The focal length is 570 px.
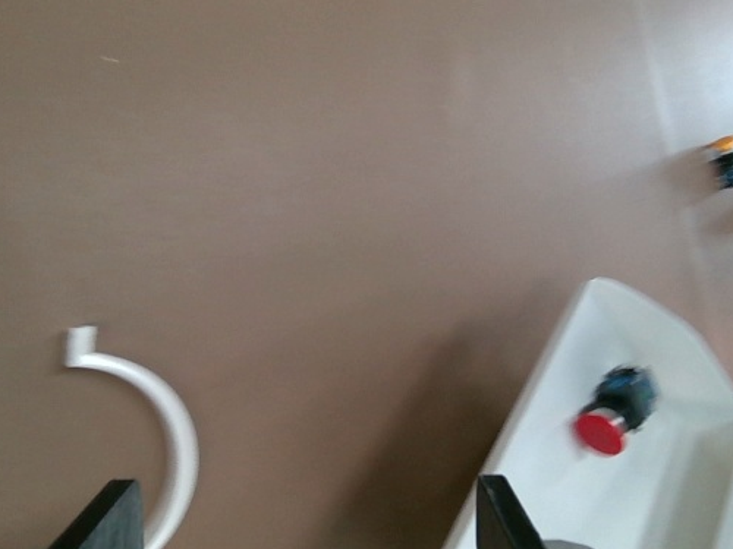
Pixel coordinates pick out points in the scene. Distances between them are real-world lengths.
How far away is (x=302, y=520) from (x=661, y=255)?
63.3 centimetres

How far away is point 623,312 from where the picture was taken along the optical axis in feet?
1.59

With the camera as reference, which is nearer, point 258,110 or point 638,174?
point 258,110

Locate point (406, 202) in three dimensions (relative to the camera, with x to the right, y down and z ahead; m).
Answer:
(0.039, -0.070, 0.556)

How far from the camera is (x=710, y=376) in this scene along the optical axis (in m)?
0.51

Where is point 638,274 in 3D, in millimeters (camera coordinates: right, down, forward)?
(369, 0, 781)

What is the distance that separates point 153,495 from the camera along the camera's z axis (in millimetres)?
403

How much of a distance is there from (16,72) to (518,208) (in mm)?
497

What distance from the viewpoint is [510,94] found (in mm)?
656

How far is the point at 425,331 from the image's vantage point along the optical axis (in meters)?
0.56

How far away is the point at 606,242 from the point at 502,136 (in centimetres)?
21.9

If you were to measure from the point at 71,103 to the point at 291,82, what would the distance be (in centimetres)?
18.1

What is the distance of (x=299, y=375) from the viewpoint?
1.565 feet

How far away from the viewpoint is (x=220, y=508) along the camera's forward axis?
1.413 ft

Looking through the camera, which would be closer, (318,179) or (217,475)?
(217,475)

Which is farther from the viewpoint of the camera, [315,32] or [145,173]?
[315,32]

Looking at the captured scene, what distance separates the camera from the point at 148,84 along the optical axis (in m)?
0.42

